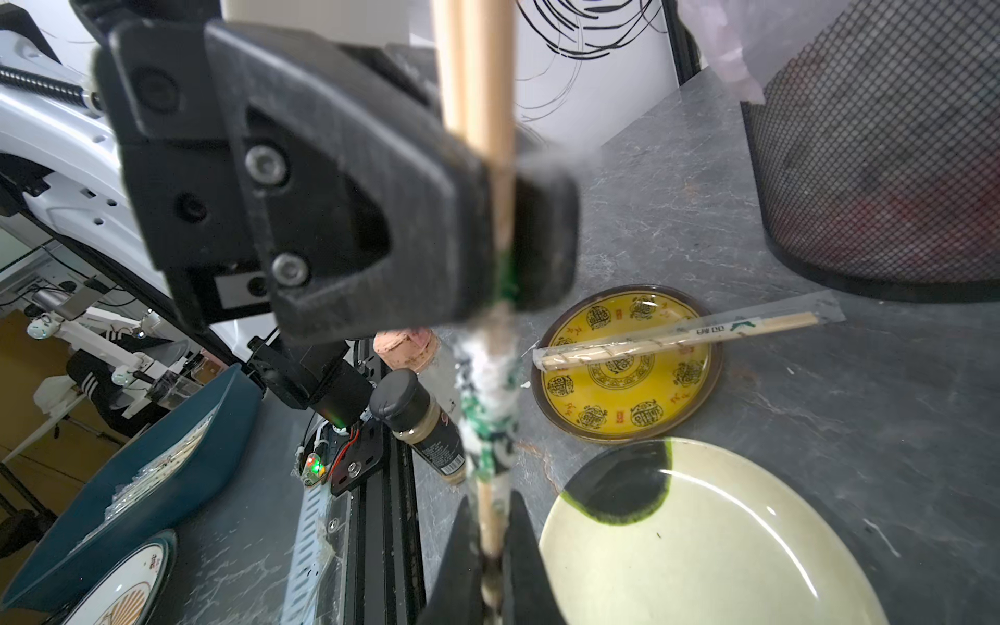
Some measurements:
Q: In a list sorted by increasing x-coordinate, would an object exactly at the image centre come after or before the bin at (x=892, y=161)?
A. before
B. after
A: A
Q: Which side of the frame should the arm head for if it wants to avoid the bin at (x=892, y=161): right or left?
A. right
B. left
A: B
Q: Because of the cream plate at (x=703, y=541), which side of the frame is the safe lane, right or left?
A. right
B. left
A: B
